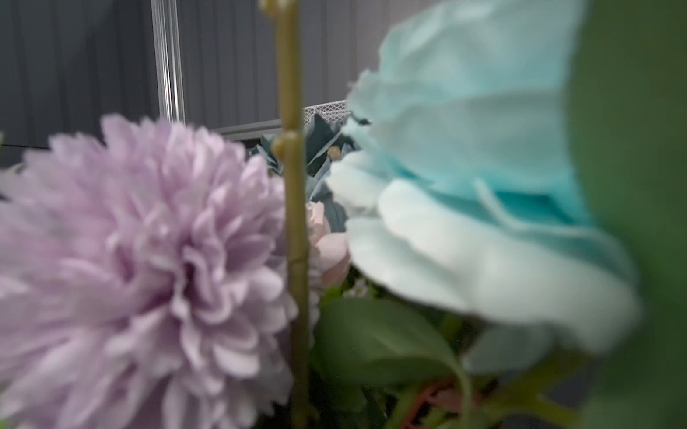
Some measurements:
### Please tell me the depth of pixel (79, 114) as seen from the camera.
53.1 cm

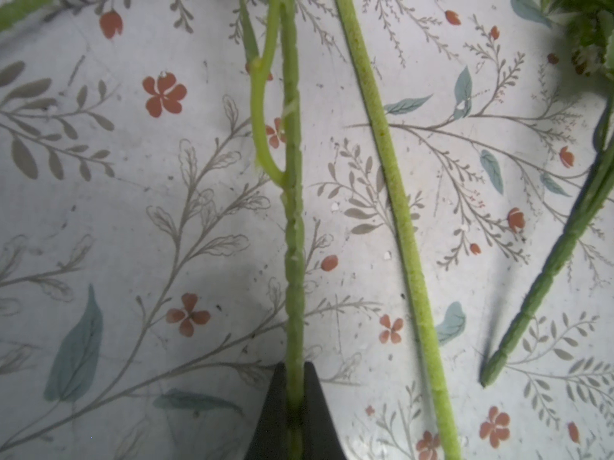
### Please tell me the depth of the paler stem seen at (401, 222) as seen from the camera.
11.9 cm

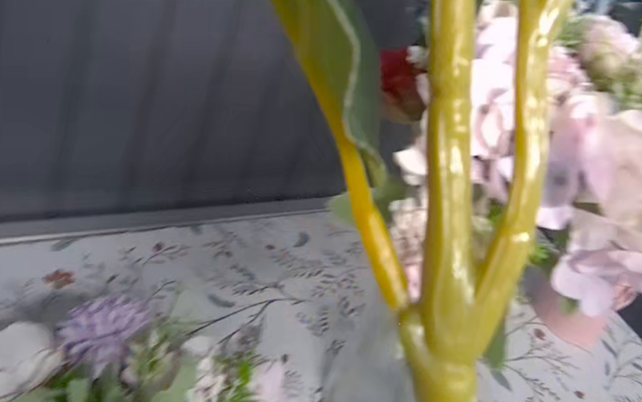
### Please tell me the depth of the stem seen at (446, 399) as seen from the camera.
7.4 cm

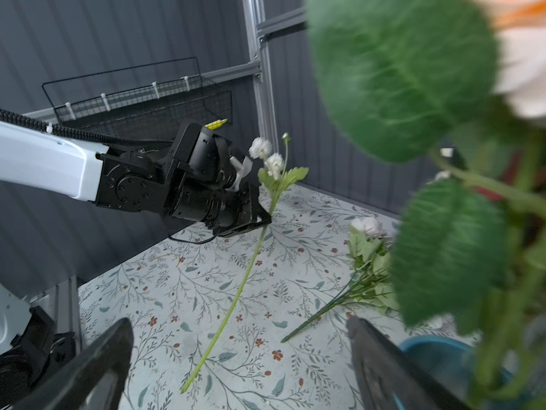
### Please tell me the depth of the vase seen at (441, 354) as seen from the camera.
16.5 cm

